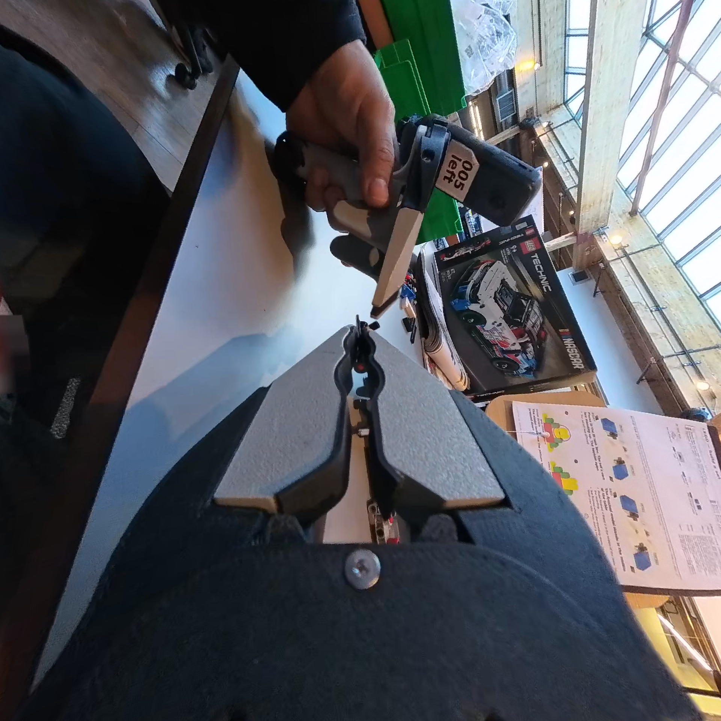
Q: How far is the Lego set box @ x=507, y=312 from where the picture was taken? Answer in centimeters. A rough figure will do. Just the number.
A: 72
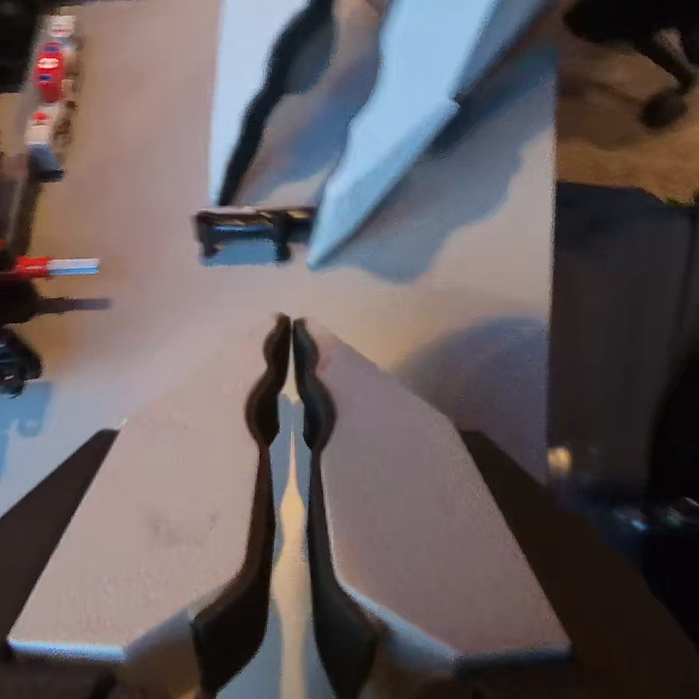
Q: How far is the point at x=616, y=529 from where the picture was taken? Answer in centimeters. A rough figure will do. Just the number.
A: 25
